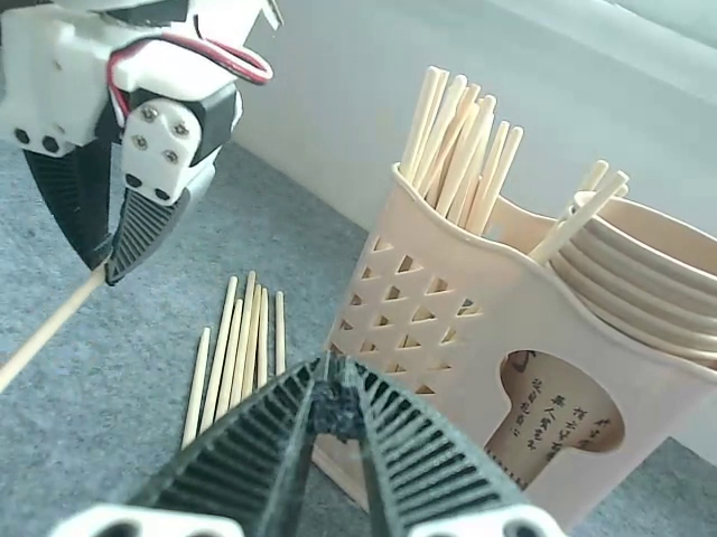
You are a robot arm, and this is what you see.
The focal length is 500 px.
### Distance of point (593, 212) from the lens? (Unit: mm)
169 mm

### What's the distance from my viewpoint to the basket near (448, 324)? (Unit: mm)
208 mm

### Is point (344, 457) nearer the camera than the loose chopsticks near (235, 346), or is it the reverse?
point (344, 457)

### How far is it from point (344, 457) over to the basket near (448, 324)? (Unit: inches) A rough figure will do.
4 in

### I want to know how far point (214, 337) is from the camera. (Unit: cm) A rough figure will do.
32 cm

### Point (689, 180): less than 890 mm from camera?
yes

